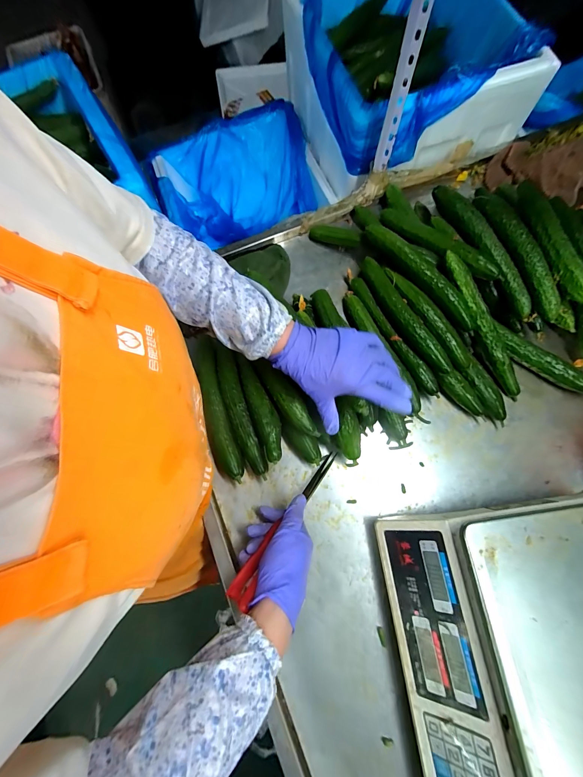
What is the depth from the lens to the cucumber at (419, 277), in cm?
48.4
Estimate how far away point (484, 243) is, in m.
0.471
